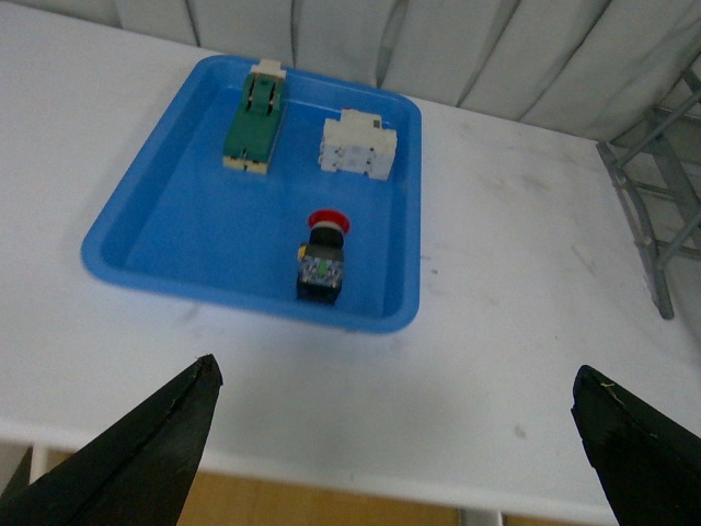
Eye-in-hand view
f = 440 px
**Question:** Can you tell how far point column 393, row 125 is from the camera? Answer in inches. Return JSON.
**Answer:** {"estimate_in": 20.6}

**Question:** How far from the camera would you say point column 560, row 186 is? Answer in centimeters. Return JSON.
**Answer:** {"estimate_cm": 52.8}

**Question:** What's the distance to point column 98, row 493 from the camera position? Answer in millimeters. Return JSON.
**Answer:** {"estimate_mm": 61}

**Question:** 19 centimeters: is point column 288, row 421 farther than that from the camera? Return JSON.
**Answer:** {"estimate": true}

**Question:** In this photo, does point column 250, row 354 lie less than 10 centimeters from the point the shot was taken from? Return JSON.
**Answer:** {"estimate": false}

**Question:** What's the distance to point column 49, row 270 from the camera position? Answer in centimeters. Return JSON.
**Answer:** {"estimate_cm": 34.1}

